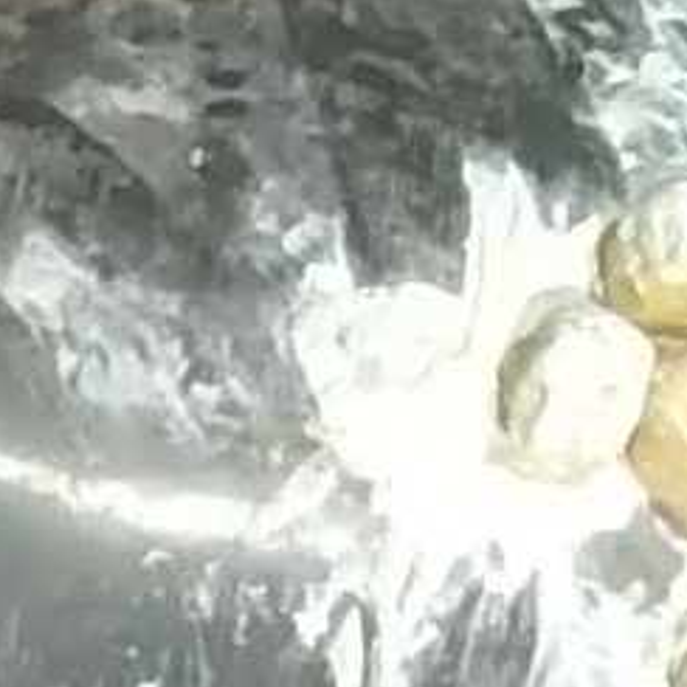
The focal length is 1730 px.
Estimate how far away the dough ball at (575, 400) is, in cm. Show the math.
Endpoints: (573, 295), (573, 482)
Physical size ≈ 6.3 cm
Apparent size = 482 - 295 = 187 px
Distance from the camera = focal length · physical size / apparent size = 1730 · 6.3 / 187 = 58.3 cm
